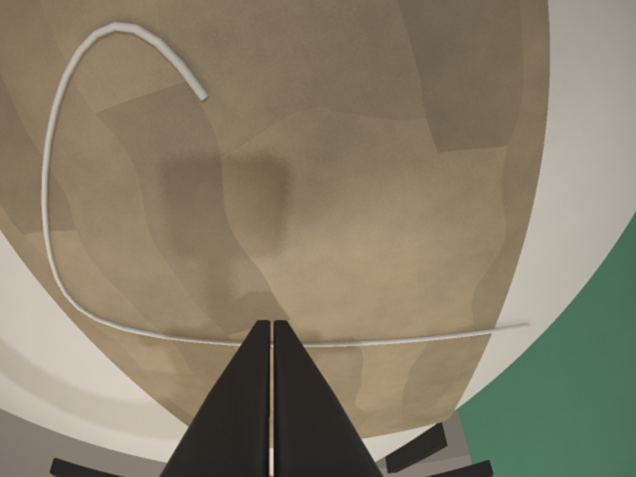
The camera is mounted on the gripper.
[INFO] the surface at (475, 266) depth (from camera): 166 millimeters
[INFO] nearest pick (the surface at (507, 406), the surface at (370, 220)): the surface at (370, 220)
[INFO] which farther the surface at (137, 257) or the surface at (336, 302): the surface at (336, 302)
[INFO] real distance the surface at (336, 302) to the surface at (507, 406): 607 millimeters
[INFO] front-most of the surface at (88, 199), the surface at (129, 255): the surface at (88, 199)
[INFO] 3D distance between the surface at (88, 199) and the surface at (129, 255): 36 millimeters
